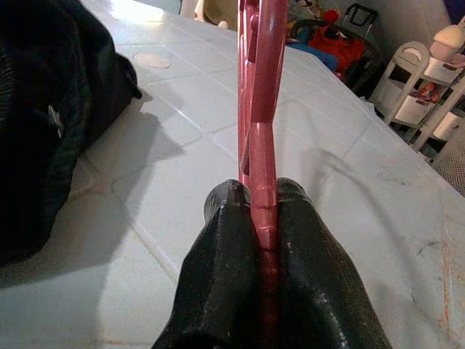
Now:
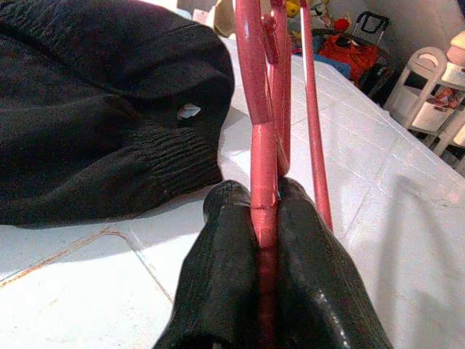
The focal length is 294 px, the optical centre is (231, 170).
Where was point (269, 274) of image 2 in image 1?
on the gripper
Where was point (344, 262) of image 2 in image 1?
on the gripper
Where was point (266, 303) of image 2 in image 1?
on the gripper
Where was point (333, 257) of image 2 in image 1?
on the gripper
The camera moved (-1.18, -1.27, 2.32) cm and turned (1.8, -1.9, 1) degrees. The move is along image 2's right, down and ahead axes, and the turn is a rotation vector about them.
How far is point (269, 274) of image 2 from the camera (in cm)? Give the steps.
Match in image 1: it moves with the camera, so can't triangulate
Depth by eye: about 6.6 cm
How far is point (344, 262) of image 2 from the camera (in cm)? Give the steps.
Match in image 1: it moves with the camera, so can't triangulate
Depth by eye: about 6.1 cm
